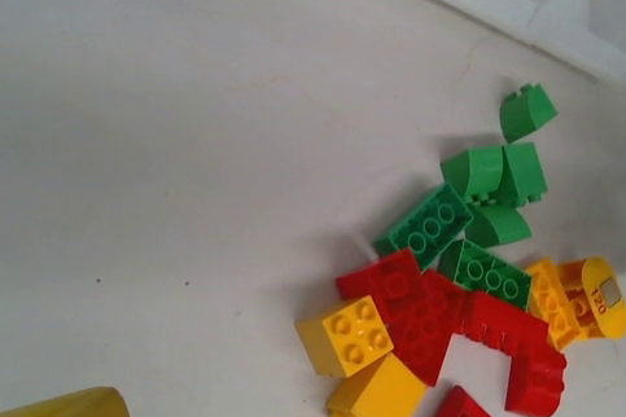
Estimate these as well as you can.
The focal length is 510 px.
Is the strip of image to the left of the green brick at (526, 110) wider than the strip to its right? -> Yes
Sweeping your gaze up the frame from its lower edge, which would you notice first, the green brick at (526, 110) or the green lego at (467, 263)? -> The green lego
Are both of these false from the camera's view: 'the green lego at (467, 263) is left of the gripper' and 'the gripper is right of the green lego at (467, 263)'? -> Yes
